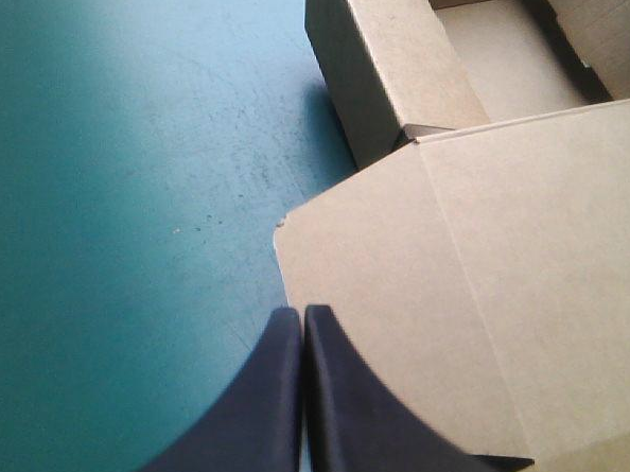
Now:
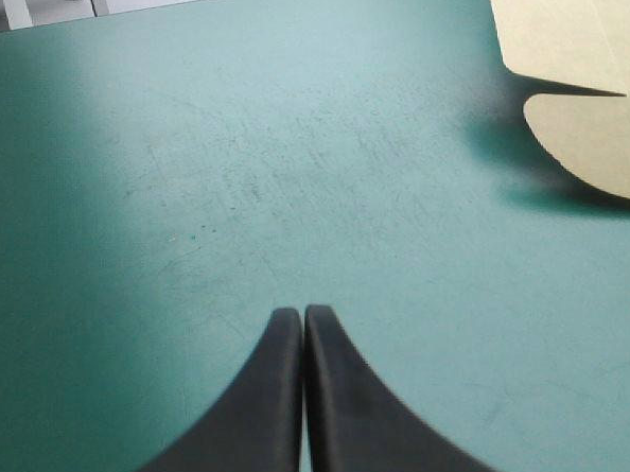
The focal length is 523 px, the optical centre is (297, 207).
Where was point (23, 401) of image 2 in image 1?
[27, 411]
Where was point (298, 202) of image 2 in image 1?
[310, 190]
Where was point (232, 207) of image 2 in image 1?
[240, 194]
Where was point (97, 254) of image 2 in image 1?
[97, 245]
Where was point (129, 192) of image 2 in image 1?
[131, 171]
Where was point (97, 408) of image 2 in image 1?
[100, 422]
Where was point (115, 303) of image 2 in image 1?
[117, 304]
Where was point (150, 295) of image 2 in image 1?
[153, 296]
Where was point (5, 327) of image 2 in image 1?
[6, 327]
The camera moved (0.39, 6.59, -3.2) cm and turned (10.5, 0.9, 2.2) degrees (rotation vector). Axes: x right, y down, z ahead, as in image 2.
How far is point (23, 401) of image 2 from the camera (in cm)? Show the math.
Match in image 1: (27, 411)
Lens distortion: small
Without the rotation = (27, 411) rotated by (-10.5, -0.9, -2.2) degrees = (0, 546)
Disparity in y = 546 − 401 = 145 px
Pixels from centre = 546 − 207 = 339 px
Depth = (focal length × move down − pixels from centre × move ahead) / disparity = (523 × 6.59 − 339 × (-3.2)) / 145 = (3446.57 − (-1084.8)) / 145 = 4531.37 / 145 = 31.3 cm
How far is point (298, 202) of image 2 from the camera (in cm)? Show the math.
Match in image 1: (310, 190)
Lens distortion: small
Without the rotation = (310, 190) rotated by (-10.5, -0.9, -2.2) degrees = (303, 286)
Disparity in y = 286 − 202 = 84 px
Pixels from centre = 286 − 207 = 79 px
Depth = (focal length × move down − pixels from centre × move ahead) / disparity = (523 × 6.59 − 79 × (-3.2)) / 84 = (3446.57 − (-252.8)) / 84 = 3699.37 / 84 = 44.0 cm
